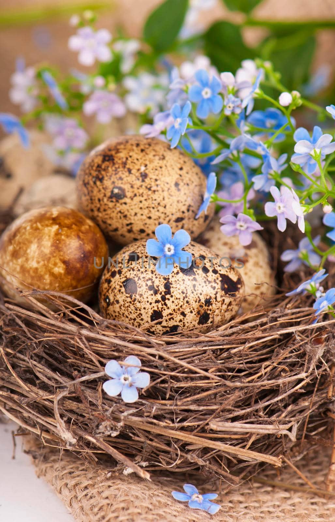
Could you tell me the width of the brown speckled egg located at (170, 292), in cm?
Answer: 2.0 cm
I'd like the real length of the brown speckled egg located at (170, 292), please.
A. 3.1 cm
B. 1.4 cm
Answer: A
Need depth of the brown speckled egg located at (170, 292) from the camera.
A. 7.9 cm
B. 29.8 cm
C. 15.4 cm
Answer: C
